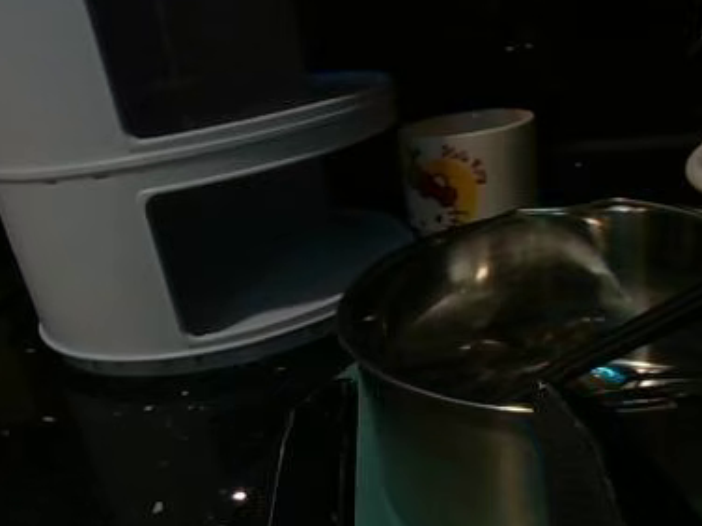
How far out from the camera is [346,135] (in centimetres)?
37.9

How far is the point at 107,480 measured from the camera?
1.014 ft

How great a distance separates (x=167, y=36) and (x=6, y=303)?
227 millimetres

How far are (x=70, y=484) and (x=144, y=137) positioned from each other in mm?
154

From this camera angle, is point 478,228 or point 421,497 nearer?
point 421,497

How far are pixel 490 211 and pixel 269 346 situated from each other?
0.157 metres

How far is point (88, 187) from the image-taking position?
35.4 centimetres

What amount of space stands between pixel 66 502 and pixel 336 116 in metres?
0.212

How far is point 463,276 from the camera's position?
280 mm

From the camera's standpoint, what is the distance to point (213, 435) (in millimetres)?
328

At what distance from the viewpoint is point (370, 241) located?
48.0 centimetres

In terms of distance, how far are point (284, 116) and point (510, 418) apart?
0.743ft

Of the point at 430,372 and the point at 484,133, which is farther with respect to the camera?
the point at 484,133

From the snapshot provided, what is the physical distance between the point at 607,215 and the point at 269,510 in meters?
0.231

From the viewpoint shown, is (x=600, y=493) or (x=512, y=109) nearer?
(x=600, y=493)

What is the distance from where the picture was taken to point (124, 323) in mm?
379

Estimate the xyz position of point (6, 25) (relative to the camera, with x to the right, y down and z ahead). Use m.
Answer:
(-0.150, -0.103, 0.339)

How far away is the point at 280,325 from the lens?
38.6 centimetres

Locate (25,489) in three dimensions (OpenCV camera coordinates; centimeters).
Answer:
(-13.5, 9.4, 31.2)

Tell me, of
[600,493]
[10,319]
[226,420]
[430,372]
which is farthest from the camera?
[10,319]

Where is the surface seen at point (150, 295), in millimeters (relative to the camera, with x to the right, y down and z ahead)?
(-97, 16, 370)

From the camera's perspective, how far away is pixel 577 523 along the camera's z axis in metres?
0.085

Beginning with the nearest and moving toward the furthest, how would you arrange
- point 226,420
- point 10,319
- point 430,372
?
point 430,372 → point 226,420 → point 10,319
